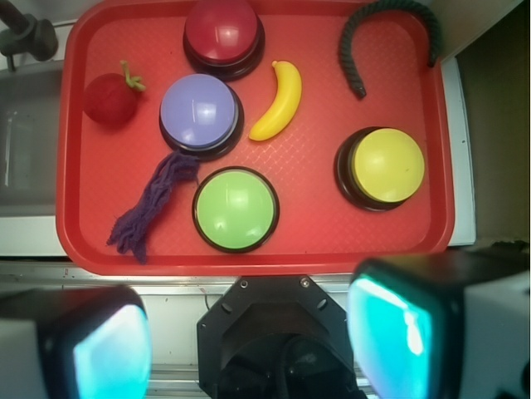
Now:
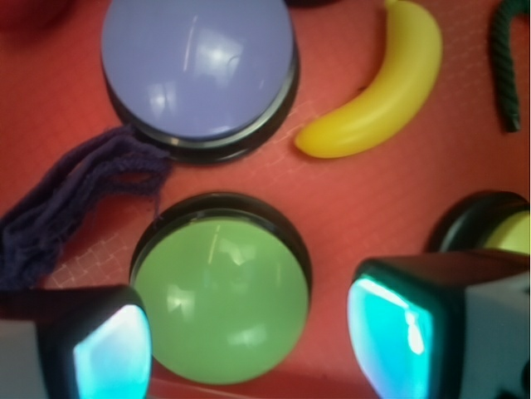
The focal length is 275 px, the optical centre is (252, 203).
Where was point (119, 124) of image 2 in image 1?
[172, 151]
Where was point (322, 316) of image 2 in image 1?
[290, 217]
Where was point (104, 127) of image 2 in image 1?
[167, 154]
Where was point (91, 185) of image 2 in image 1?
[173, 170]
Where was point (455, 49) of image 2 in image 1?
[317, 69]
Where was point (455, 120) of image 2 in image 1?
[327, 103]
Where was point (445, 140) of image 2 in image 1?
[325, 114]
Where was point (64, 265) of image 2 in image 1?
[160, 224]
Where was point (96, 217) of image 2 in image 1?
[171, 196]
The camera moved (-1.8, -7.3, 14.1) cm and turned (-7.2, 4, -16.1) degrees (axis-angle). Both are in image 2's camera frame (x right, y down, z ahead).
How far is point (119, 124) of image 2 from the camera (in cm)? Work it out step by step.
Same point in image 1: (172, 151)
Lens distortion: small
Corrected for the turn = (172, 151) rotated by (7.2, -4, 16.1) degrees = (171, 89)
Shift in x = 171 - 119 = 52 px
Pixels from centre = 171 - 252 = -81 px
Depth = (focal length * move right - pixels from centre * move ahead) / shift = (275 * (-1.8) - (-81) * 14.1) / 52 = (-495 - (-1142.1)) / 52 = 647.1 / 52 = 12.4 cm
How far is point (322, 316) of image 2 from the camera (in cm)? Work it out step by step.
Same point in image 1: (290, 217)
Lens distortion: small
Corrected for the turn = (290, 217) rotated by (7.2, -4, 16.1) degrees = (270, 190)
Shift in y = 190 - 316 = -126 px
Pixels from centre = 190 - 203 = -13 px
Depth = (focal length * move down - pixels from centre * move ahead) / shift = (275 * (-7.3) - (-13) * 14.1) / (-126) = (-2007.5 - (-183.3)) / (-126) = -1824.2 / (-126) = 14.5 cm
